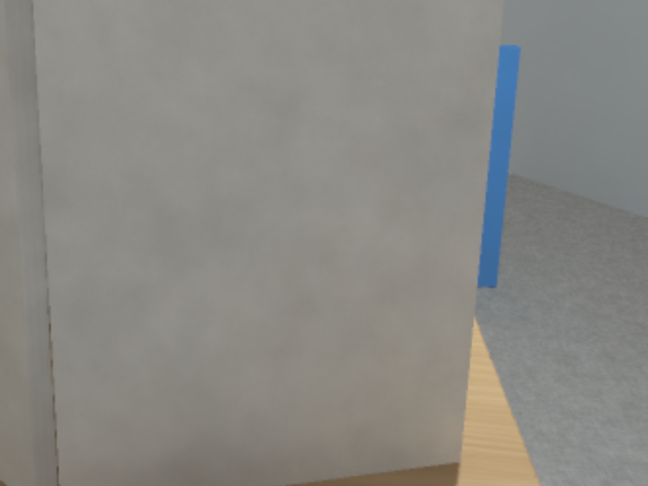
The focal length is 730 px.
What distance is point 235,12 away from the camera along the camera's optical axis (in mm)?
347

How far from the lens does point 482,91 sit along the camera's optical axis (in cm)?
40.7

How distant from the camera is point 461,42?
39.3 cm

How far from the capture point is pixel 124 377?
0.391 metres

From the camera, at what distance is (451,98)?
1.319ft

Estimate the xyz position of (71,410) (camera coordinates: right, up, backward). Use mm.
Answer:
(-134, -90, -387)

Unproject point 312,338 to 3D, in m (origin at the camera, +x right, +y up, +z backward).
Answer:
(-0.007, -0.053, -0.422)

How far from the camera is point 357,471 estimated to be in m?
0.462

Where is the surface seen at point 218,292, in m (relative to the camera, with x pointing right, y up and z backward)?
(-0.057, -0.027, -0.393)

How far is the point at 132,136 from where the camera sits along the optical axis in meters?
0.350

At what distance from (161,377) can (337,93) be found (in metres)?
0.179

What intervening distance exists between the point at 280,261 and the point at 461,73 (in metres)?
0.139

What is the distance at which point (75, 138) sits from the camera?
13.41 inches

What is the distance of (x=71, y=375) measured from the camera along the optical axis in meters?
0.380

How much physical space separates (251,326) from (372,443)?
0.368 feet
